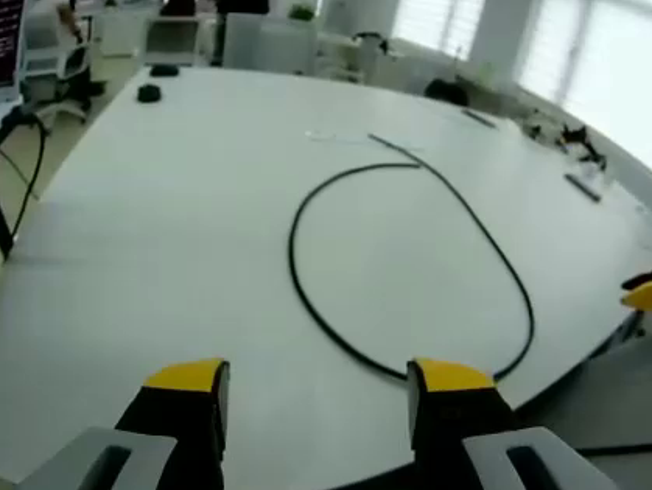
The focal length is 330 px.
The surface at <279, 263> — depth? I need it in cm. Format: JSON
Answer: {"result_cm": 35.1}
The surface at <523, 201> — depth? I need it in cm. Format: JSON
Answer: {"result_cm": 65.2}
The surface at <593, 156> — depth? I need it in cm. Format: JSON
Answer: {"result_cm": 121.3}
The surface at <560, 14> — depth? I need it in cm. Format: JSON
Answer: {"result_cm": 162.0}
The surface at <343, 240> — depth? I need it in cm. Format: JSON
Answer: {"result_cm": 40.6}
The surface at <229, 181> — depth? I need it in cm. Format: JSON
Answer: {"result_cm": 45.4}
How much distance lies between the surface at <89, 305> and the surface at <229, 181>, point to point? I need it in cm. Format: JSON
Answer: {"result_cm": 27.0}
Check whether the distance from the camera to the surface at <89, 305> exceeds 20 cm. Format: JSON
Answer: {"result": true}
